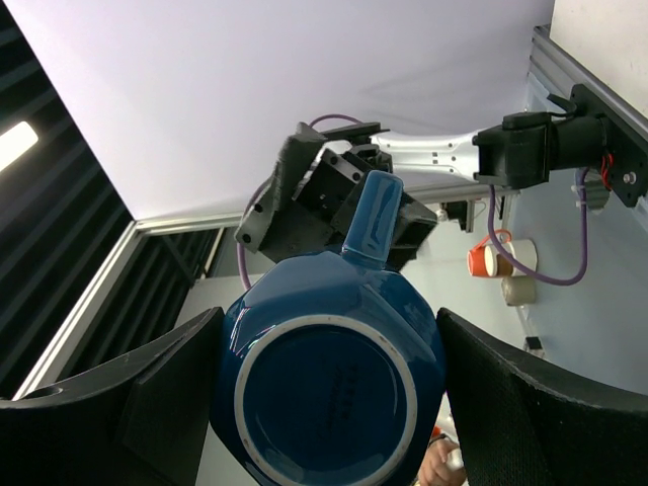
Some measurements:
Relative to the camera, pixel (471, 110) sits at a depth of 777mm.
From pixel (471, 110) to pixel (11, 115) it is 2393mm.
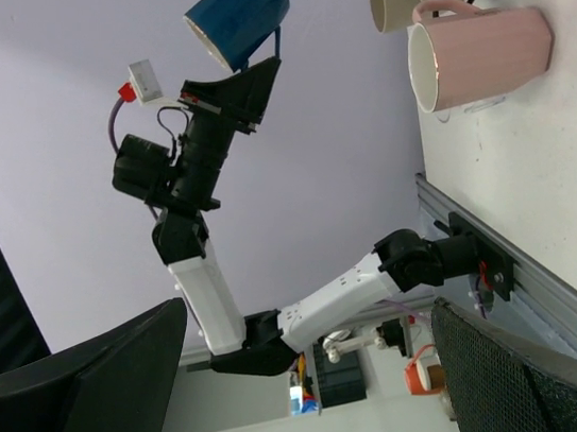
Relative to the camera, pixel (5, 396) sits at a depth of 64mm.
From pixel (5, 396) to pixel (472, 58) it is 387mm.
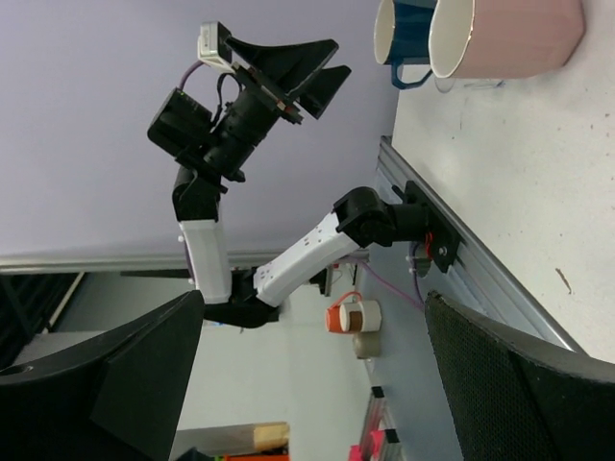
Relative to the camera, pixel (579, 105) sits at a depth of 330mm.
From pixel (94, 185) to pixel (395, 65) it is 680mm.
